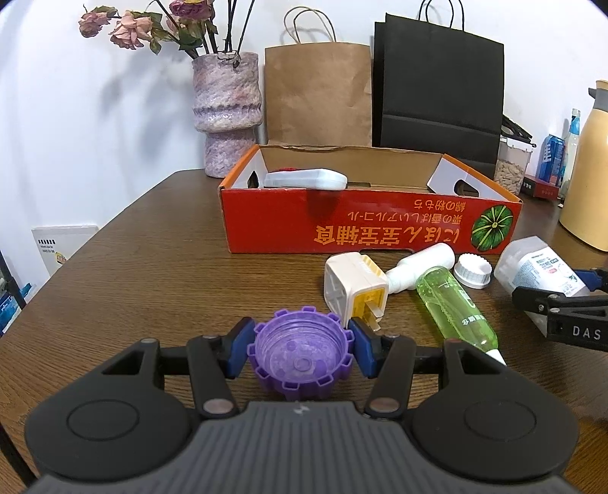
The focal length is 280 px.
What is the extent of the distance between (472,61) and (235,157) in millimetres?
486

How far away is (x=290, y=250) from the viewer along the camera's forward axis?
0.277m

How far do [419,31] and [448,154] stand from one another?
0.238 m

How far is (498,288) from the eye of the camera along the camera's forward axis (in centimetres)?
22.8

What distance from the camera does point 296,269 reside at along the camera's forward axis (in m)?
0.258

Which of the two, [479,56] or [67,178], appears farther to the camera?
[67,178]

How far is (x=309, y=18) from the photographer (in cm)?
42.6

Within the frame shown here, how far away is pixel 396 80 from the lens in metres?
0.400

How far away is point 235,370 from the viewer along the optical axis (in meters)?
0.105

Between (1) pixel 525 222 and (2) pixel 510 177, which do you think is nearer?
(1) pixel 525 222

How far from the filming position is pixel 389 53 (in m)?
0.377

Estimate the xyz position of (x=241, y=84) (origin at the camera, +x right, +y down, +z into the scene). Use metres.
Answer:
(-0.105, -0.288, 0.415)

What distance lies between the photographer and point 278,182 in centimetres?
32.9

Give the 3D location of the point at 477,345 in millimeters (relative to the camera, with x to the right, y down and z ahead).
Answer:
(110, 58, 147)

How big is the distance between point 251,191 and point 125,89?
22.70 inches

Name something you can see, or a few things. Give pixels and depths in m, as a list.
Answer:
- vase [226, 110]: 0.430 m
- plug adapter [353, 289]: 0.176 m
- red box [372, 224]: 0.259 m
- worktop [152, 274]: 0.251 m

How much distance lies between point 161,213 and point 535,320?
18.03 inches

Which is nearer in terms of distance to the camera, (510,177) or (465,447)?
(465,447)
